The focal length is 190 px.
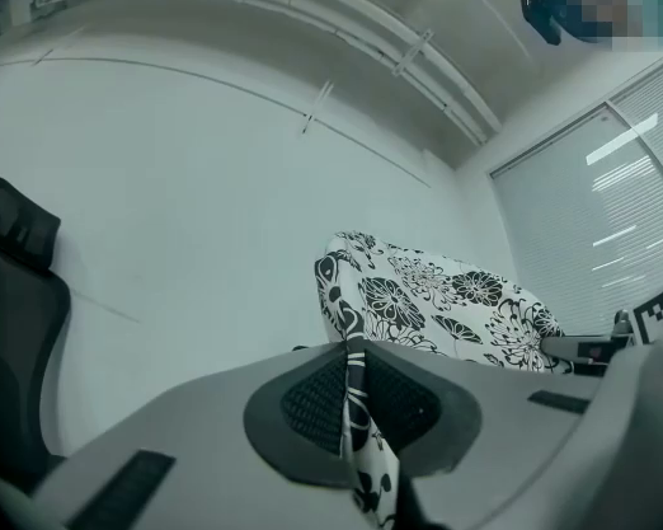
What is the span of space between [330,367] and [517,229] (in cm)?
134.8

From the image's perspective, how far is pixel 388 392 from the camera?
0.078m

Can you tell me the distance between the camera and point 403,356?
0.275 ft

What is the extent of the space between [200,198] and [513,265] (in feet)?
4.849

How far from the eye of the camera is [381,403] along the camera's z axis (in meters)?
0.083

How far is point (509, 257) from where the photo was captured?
0.843 m

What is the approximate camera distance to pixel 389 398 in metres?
0.077

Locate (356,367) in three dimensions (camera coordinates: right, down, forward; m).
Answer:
(0.012, 0.055, 0.097)

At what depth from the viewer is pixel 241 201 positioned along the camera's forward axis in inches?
21.26

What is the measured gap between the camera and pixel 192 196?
1.563ft

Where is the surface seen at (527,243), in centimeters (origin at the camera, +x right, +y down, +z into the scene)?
(112.4, -10.2, 78.0)

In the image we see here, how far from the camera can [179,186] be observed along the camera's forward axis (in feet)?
1.500

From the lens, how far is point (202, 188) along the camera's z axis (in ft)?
1.595

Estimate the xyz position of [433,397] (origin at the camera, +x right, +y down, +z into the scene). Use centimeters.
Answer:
(3.4, 4.7, 5.4)
